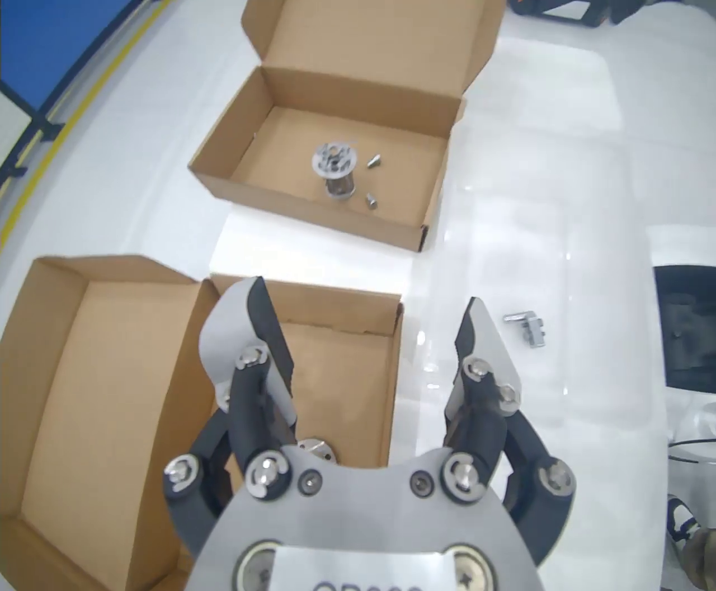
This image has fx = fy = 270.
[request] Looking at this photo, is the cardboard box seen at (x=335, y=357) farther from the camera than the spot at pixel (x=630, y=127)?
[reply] no
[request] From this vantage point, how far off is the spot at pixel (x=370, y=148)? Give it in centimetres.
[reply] Somewhere near 40.6 cm.
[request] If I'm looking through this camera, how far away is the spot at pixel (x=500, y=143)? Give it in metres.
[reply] I'd say 0.404 m.
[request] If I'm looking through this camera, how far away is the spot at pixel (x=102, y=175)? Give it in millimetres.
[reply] The camera is 1076 mm from the spot at pixel (x=102, y=175).
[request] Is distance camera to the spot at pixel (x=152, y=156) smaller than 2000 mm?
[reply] yes
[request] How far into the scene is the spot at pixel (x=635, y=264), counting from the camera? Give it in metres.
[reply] Roughly 0.331 m.
